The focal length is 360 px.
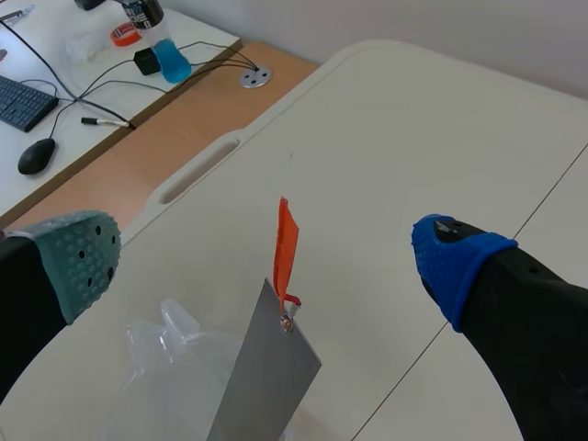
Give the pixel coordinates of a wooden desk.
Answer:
(139, 138)

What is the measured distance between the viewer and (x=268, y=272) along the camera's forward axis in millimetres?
292

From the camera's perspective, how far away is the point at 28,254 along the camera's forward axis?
0.079m

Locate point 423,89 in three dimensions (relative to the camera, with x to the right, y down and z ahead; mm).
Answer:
(126, -131, 364)

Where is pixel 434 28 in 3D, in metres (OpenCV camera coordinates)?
(0.198, -0.278, 0.522)

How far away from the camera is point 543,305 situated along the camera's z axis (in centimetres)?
6.8

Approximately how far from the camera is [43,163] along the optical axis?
763 mm

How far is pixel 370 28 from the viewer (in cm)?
60.3

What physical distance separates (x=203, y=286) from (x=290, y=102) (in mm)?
217

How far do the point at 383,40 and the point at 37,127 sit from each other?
0.856m

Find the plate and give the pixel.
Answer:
(265, 375)

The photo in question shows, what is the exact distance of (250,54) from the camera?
0.852 m

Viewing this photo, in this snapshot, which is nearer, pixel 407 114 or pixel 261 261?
pixel 261 261

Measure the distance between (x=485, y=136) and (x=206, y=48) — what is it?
784mm

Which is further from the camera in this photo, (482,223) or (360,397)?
(482,223)

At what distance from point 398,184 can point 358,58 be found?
0.184 m

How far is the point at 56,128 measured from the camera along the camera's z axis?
0.840m

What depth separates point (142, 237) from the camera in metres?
0.336

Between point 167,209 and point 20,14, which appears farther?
point 20,14
